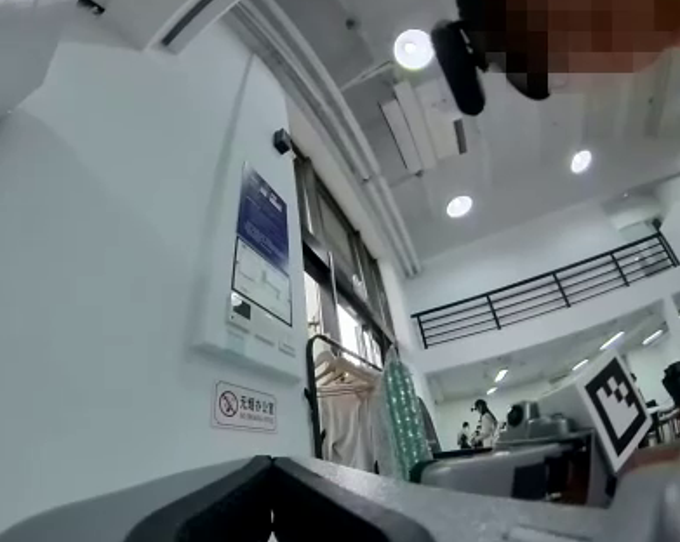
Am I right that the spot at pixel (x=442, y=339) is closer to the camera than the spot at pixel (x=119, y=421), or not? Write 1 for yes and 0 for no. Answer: 0
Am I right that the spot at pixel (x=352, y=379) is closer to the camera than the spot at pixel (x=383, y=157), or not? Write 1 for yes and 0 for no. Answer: 1
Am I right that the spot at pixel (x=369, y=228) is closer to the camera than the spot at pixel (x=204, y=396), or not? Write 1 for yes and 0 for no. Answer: 0
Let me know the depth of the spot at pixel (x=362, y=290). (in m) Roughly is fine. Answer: 3.3
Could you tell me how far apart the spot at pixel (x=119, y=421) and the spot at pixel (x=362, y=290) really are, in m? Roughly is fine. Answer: 3.0
